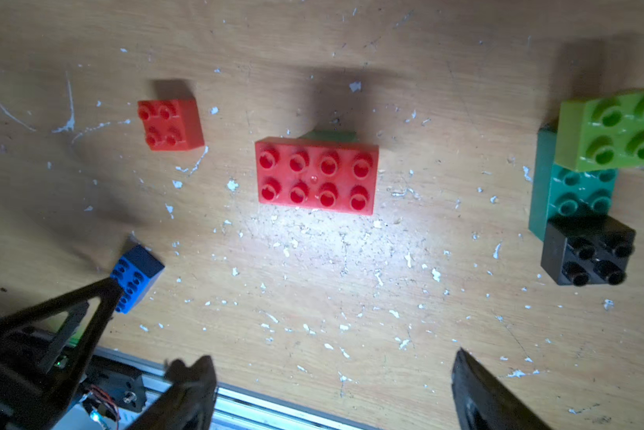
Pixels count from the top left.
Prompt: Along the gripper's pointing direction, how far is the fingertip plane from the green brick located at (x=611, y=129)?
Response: 0.060 m

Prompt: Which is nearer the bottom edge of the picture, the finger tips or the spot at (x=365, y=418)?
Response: the spot at (x=365, y=418)

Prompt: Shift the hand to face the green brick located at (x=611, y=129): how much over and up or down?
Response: right 0.126 m, then up 0.069 m

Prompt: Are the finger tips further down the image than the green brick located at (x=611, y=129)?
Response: yes

